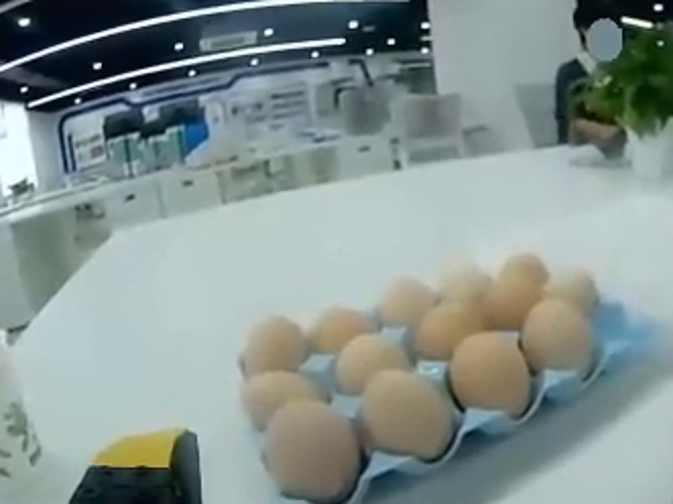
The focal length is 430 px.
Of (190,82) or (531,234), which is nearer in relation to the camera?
(531,234)

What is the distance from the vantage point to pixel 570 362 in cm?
19.4

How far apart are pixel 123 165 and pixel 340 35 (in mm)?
3396

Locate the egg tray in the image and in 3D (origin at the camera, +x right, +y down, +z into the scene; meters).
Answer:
(615, 338), at (0.164, 0.055, 0.217)

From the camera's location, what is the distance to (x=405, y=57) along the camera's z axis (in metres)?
5.436

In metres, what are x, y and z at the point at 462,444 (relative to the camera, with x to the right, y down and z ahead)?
(0.063, 0.103, 0.207)

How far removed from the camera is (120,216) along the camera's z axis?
2528 mm

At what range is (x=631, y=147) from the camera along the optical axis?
0.818 meters

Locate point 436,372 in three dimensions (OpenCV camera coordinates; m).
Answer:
(0.049, 0.063, 0.211)

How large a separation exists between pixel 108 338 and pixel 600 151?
107.0 cm

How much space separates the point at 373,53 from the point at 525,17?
2734 mm

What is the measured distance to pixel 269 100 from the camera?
5.481m

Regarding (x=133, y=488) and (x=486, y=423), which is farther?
(x=486, y=423)

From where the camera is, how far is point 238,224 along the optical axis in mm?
831

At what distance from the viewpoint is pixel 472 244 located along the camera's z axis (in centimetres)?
50.8

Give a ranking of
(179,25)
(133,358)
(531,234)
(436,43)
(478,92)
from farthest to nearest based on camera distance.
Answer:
(179,25), (436,43), (478,92), (531,234), (133,358)

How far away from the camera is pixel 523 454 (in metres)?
0.187

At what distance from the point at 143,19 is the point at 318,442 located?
543.3cm
